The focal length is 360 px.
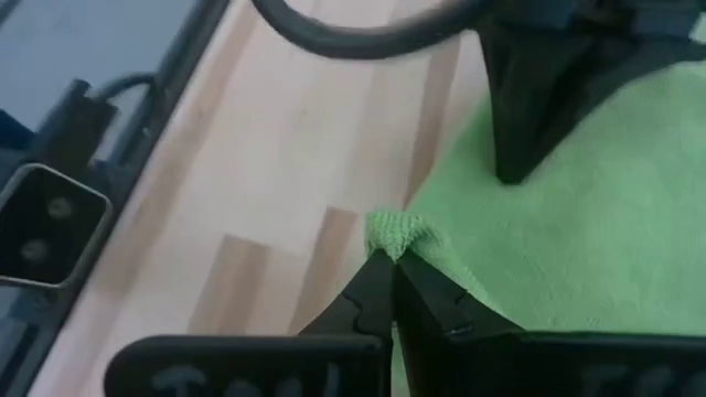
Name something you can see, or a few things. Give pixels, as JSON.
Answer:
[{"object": "green towel", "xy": [399, 234]}]

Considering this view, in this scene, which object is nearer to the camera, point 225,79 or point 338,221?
point 338,221

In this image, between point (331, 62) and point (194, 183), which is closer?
point (194, 183)

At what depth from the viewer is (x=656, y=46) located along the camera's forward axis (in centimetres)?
11.2

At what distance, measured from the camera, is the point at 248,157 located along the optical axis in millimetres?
182

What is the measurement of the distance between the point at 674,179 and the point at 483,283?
0.106 meters

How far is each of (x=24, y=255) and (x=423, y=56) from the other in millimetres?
203

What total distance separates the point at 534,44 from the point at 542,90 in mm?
20

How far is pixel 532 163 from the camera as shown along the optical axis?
0.157m

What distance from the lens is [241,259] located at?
0.164 m

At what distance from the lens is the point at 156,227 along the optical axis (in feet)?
0.558

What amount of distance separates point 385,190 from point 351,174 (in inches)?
0.73

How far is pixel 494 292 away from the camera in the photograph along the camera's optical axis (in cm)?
15.6

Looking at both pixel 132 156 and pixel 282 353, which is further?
pixel 132 156

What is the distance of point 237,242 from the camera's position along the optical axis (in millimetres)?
167

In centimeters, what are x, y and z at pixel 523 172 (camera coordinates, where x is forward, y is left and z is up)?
(16.2, -7.7, 1.3)

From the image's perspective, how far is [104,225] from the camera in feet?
0.536

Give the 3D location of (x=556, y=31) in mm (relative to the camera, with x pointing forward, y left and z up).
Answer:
(112, -64, 54)
